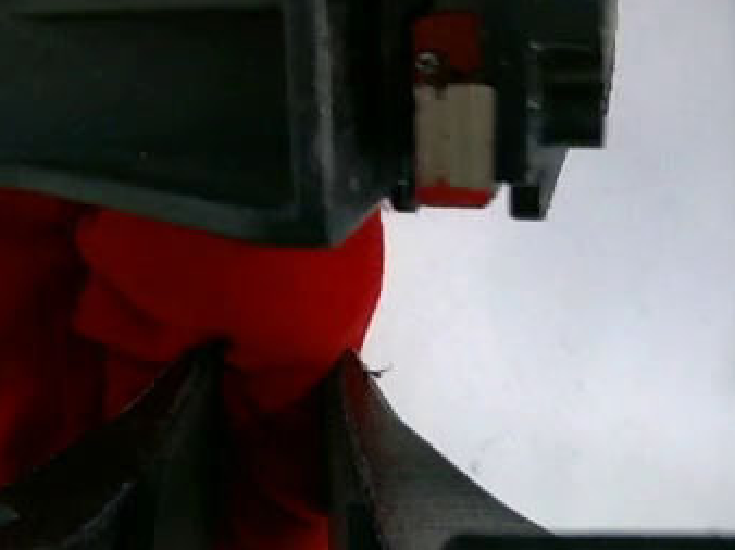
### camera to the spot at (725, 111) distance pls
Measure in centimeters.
About 34.3 centimeters

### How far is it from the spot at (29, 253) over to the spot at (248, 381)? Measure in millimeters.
About 41 millimeters

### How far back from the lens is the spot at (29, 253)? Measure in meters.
About 0.130 meters

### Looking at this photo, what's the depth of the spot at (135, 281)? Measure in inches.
About 4.9 inches

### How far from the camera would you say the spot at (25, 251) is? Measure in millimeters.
About 130 millimeters

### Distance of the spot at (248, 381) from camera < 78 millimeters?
No

